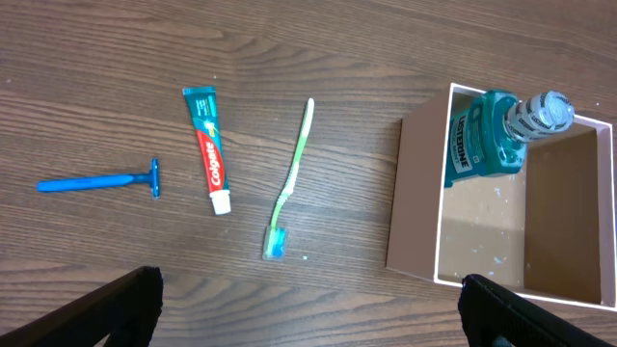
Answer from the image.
Suppose two copies of the bottle at (502, 123) slid sideways at the same speed in opposite directions. Which way, left or right, is the one that exits the photo last going? Left.
If paper is unrolled rightward across the image from beyond both, which of the blue razor at (110, 181) or the bottle at (502, 123) vanishes under it second? The bottle.
Does the right half of the photo contain more or less of the blue razor at (110, 181) than the left half? Less.
